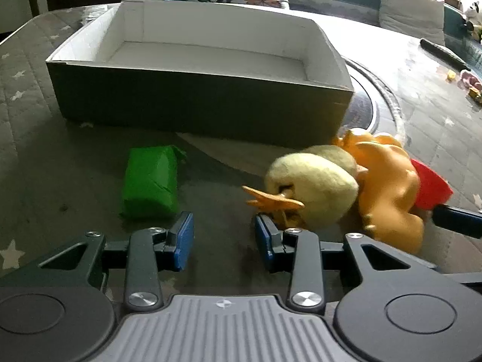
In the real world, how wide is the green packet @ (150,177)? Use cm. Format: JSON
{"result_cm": 3.7}

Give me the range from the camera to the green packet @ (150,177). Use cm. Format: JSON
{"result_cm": 18.7}

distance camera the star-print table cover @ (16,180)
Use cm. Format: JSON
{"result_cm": 20.4}

